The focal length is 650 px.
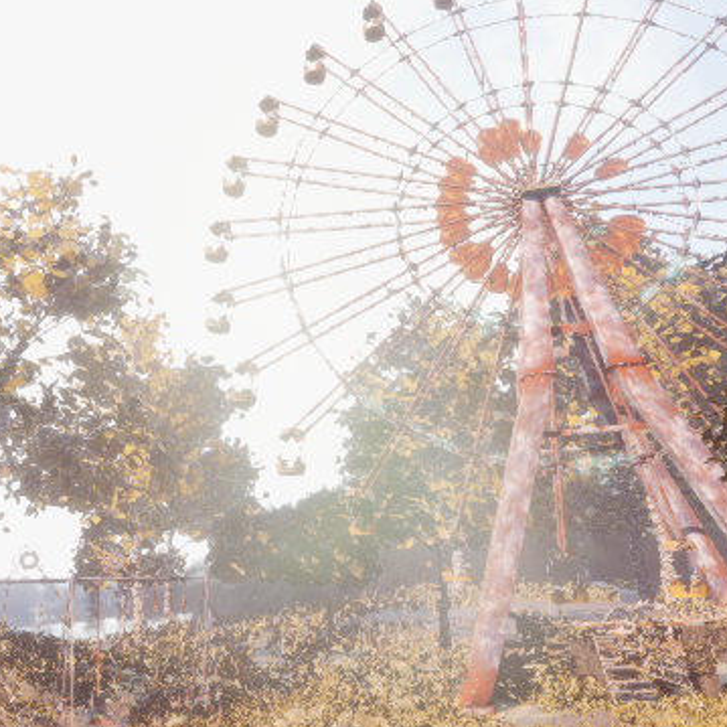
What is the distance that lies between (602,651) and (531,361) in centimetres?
1435

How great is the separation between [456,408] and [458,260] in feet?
37.4

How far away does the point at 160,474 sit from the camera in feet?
139

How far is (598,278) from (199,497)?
1561 inches

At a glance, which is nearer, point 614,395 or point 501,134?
point 614,395

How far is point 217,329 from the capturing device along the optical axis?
42697mm

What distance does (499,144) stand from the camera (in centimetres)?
4331

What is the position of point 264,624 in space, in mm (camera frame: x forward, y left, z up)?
(61327, 9722, -24583)

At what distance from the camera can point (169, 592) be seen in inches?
2701

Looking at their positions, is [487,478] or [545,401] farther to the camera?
[487,478]

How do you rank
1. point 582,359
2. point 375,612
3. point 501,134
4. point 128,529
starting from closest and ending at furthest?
point 582,359 < point 501,134 < point 128,529 < point 375,612

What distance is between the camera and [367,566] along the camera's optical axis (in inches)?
2164

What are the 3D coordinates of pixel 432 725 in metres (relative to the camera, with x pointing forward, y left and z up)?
(25.02, -2.35, -13.39)

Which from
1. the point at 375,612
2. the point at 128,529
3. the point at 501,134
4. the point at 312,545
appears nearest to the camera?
the point at 501,134

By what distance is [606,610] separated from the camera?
212ft

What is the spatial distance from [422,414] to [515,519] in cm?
1708

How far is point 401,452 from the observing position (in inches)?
2037

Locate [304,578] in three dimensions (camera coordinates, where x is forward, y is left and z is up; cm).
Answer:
(5299, 509, -1735)

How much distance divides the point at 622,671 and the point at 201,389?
1712 inches

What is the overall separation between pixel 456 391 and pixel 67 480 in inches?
1156

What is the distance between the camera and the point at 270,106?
48424 mm

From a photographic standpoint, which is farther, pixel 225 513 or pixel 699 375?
pixel 225 513

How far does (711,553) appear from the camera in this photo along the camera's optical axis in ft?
124
